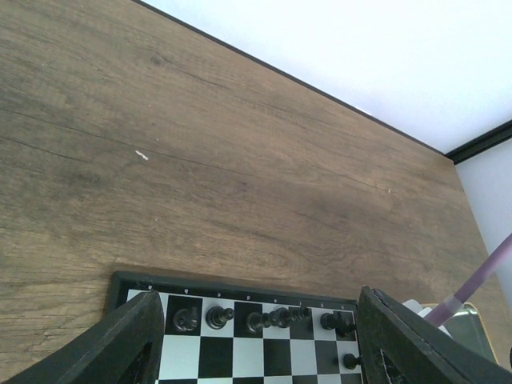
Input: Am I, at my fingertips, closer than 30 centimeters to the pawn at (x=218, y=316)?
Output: Yep.
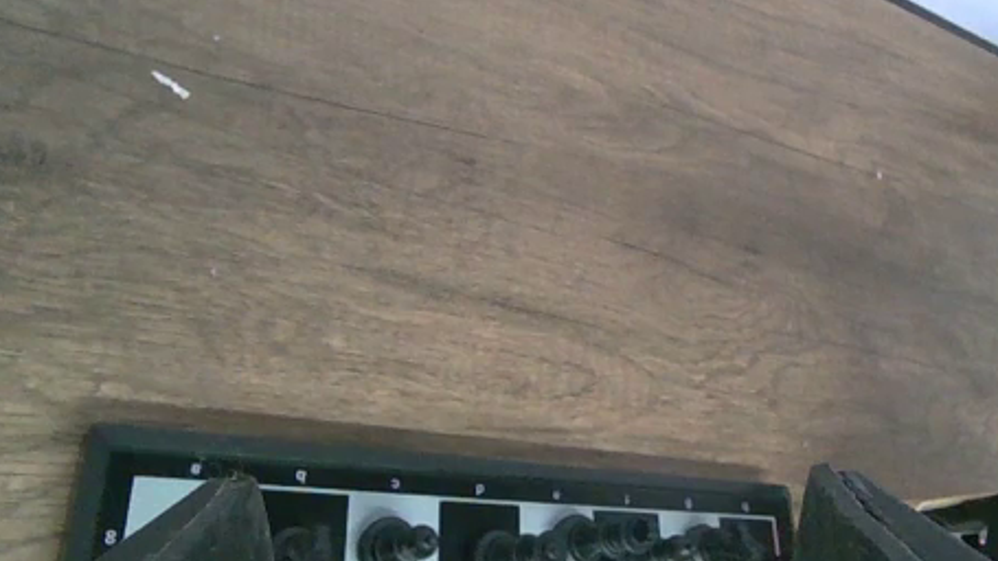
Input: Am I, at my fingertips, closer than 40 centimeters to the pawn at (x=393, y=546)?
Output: Yep.
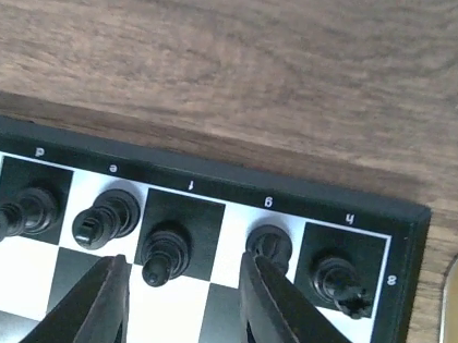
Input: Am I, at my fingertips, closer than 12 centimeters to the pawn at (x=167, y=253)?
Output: Yep.
